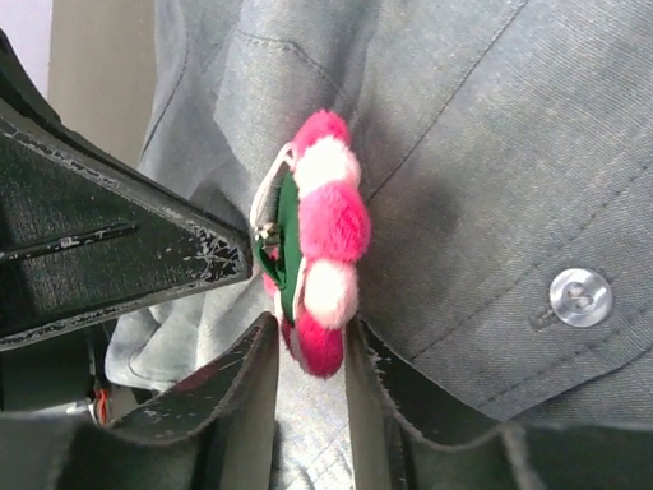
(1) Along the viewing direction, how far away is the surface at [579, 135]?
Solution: roughly 9.6 centimeters
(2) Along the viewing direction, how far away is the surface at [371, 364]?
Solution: roughly 10.1 centimeters
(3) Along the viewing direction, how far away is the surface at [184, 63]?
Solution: roughly 20.4 centimeters
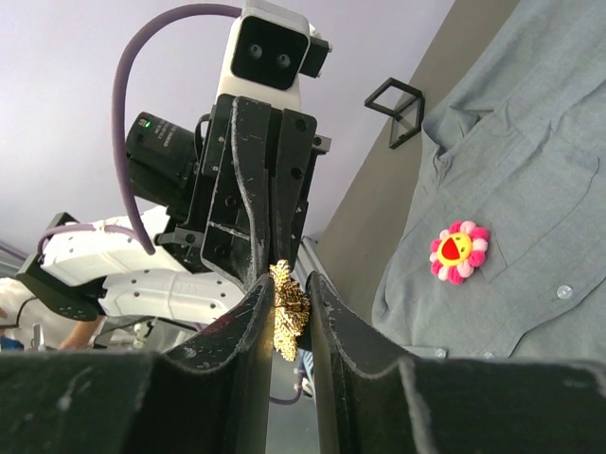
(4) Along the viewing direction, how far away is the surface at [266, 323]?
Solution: roughly 10.2 centimeters
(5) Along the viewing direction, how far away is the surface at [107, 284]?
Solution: roughly 47.6 centimeters
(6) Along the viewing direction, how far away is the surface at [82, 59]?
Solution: roughly 61.9 centimeters
